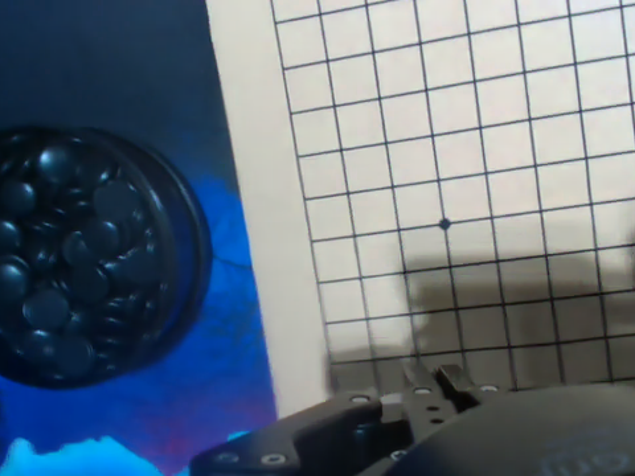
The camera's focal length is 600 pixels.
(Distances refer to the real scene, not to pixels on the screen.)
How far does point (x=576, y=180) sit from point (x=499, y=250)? Around 5.0 cm
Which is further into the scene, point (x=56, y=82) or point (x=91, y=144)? Point (x=56, y=82)
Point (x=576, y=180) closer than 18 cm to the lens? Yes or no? No
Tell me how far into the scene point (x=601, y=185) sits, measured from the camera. Around 29.1 cm
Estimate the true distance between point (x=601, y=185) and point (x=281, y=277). Around 16.9 cm
